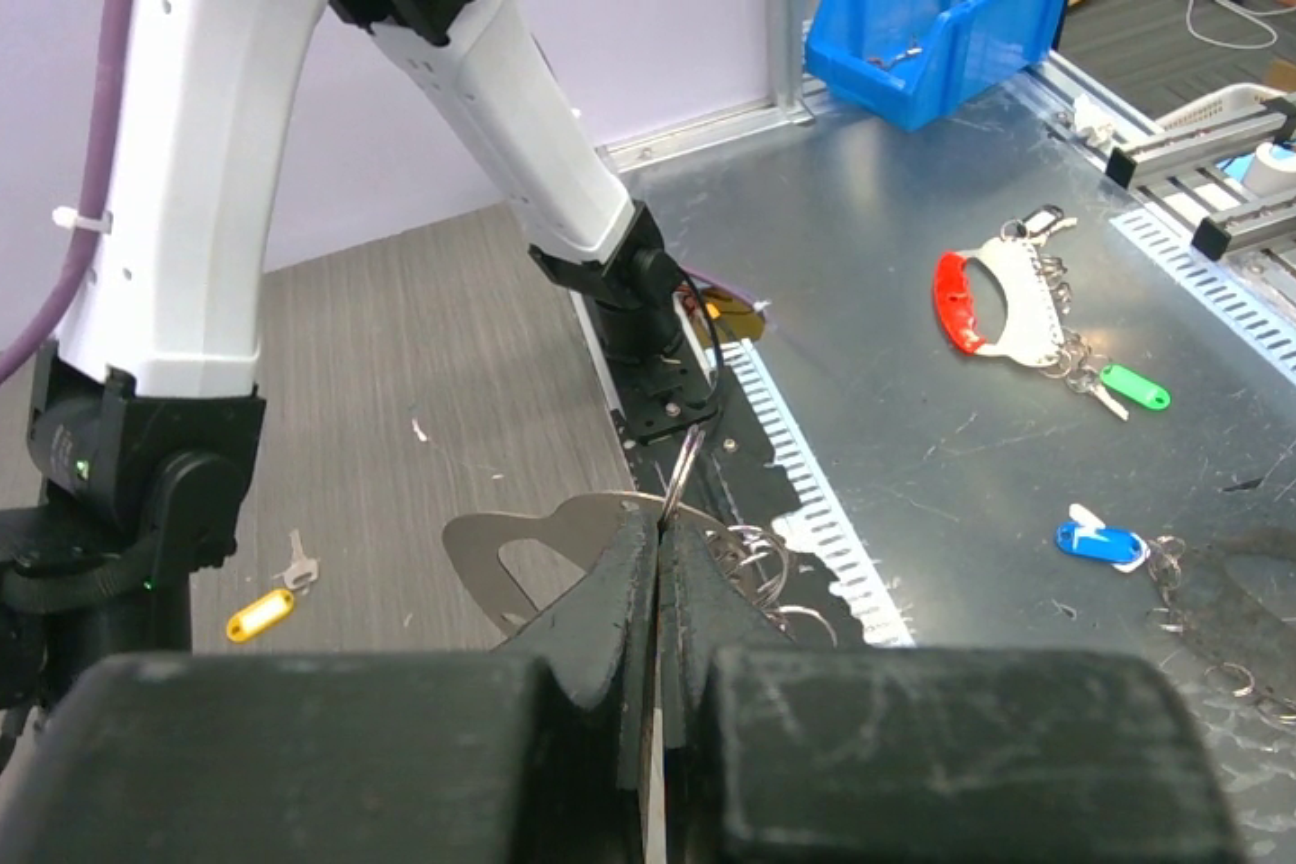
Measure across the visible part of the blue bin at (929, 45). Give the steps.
Actual size ≈ 23.0 cm
Edges: (807, 65), (1026, 65)
Size in the image = 1026 - 807 = 219 px
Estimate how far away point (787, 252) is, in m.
0.70
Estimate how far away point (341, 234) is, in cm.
81.9
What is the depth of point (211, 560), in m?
0.32
